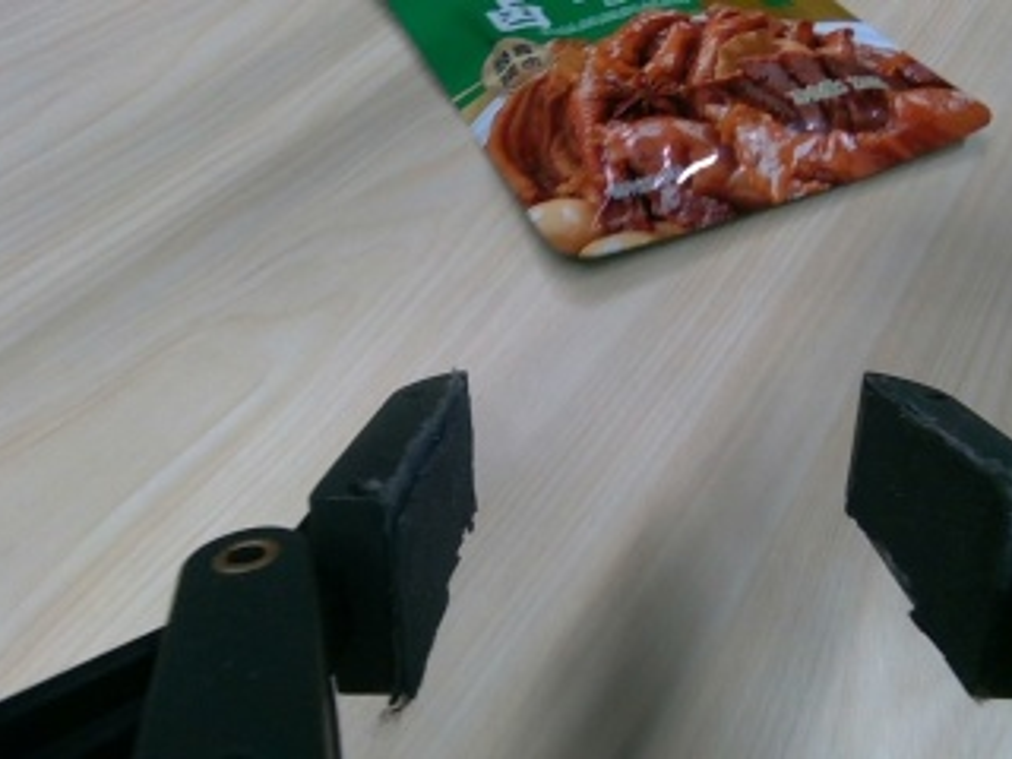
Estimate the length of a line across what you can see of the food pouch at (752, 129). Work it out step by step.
Real size ≈ 16.8 cm
Endpoints: (472, 129), (978, 129)
Apparent size = 978 - 472 = 506 px
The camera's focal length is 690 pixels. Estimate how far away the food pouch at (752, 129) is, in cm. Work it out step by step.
Depth = focal length · real size / apparent size = 690 · 16.8 / 506 = 22.9 cm
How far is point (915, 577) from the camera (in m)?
0.087
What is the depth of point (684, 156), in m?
0.209
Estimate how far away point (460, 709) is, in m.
0.132
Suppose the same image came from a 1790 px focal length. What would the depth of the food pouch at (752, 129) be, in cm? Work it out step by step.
Depth = focal length · real size / apparent size = 1790 · 16.8 / 506 = 59.4 cm
